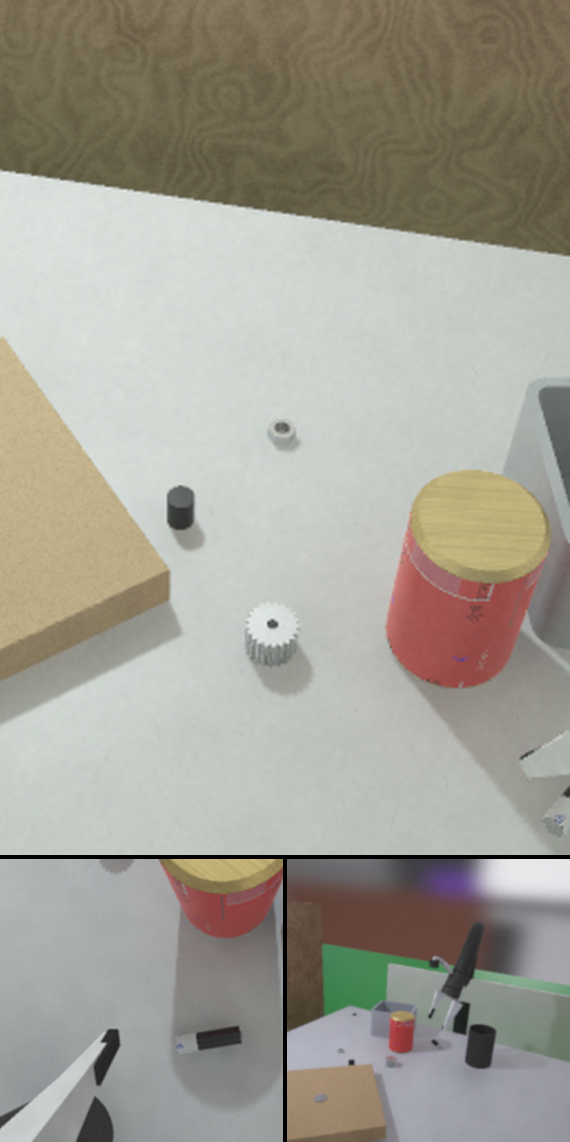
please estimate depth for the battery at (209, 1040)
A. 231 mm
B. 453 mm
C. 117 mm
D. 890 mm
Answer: A. 231 mm
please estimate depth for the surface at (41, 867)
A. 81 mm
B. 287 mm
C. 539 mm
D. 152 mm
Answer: B. 287 mm
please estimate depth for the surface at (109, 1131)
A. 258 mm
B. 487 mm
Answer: A. 258 mm
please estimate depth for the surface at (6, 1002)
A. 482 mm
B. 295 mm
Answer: B. 295 mm
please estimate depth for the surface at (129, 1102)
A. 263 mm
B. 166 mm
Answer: A. 263 mm
